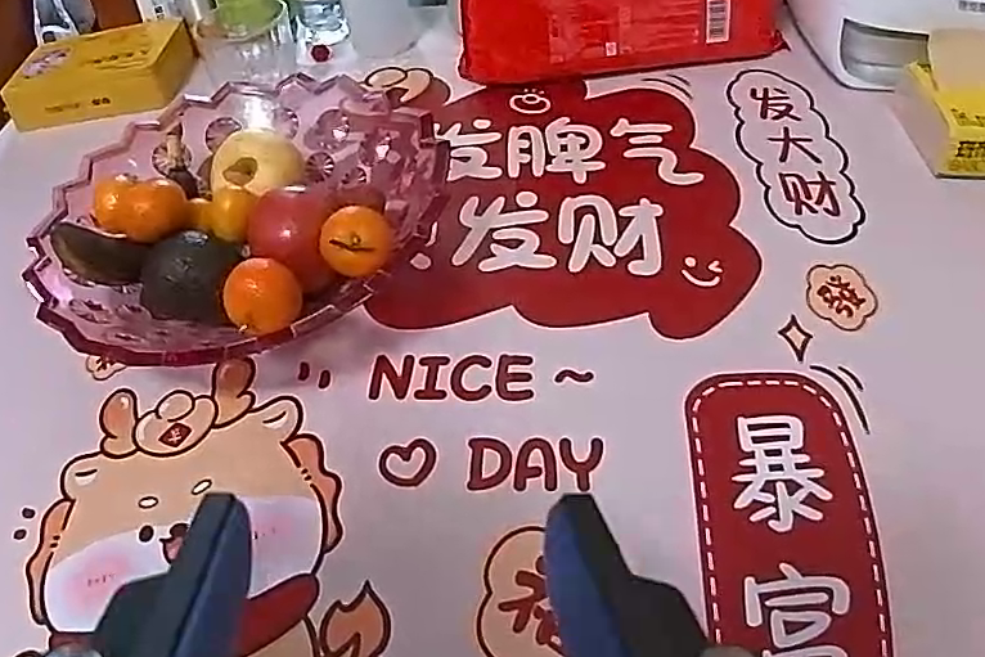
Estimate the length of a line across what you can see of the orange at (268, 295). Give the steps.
Real size: about 4.5 cm
Edges: (223, 295), (302, 295)
Apparent size = 302 - 223 = 79 px
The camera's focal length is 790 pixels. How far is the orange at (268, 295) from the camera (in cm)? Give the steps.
Depth = focal length * real size / apparent size = 790 * 4.5 / 79 = 45.0 cm
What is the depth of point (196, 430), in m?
0.443
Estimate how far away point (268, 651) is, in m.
0.346
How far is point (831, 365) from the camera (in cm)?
40.6
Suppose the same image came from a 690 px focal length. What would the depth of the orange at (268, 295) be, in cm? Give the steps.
Depth = focal length * real size / apparent size = 690 * 4.5 / 79 = 39.3 cm
